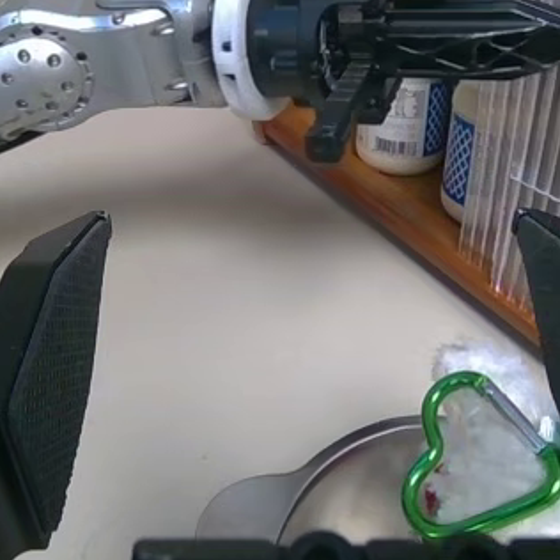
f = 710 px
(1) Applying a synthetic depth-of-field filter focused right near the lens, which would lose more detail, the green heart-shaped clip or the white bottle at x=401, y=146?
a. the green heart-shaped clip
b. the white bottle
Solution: b.
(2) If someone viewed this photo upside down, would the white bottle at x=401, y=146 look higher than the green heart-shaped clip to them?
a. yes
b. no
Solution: b.
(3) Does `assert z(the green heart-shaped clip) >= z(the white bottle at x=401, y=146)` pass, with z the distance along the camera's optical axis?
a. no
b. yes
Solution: a.
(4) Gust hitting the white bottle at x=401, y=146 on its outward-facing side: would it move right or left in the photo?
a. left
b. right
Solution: a.
